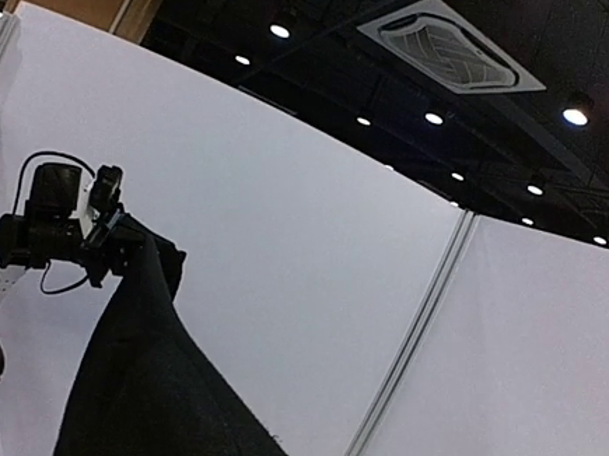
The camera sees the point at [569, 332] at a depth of 71.3 centimetres.
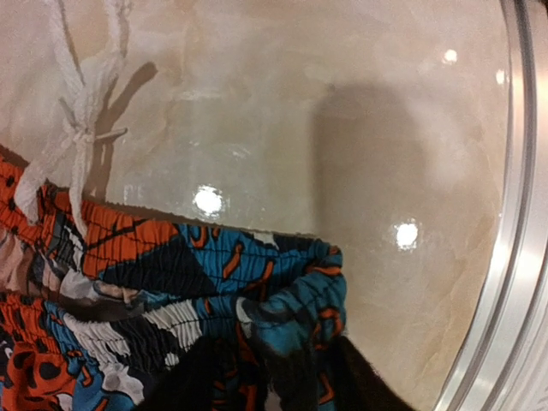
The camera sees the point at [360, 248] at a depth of 10.3 centimetres.
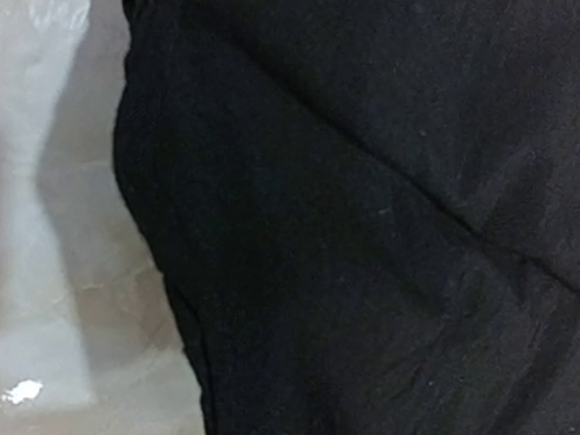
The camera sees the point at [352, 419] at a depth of 15.9 centimetres.
